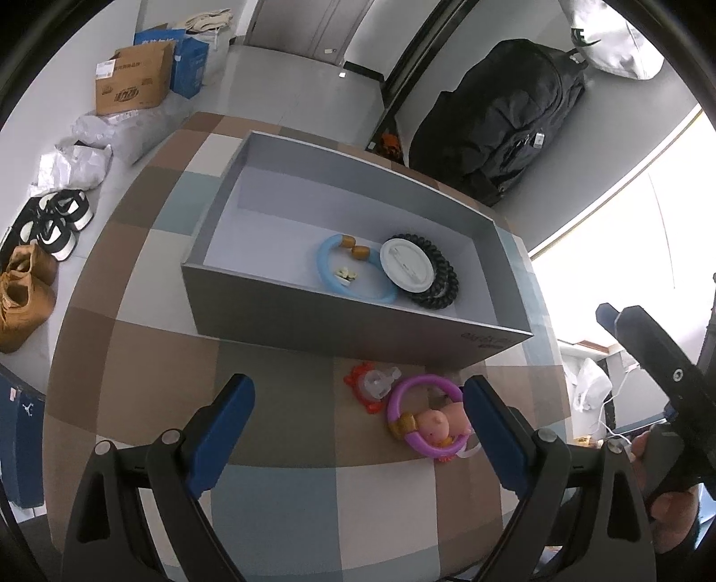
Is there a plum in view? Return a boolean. False
Camera-to-white round disc range in cm? 17.9
Give the pixel coordinates of the checked counter. (148, 358)
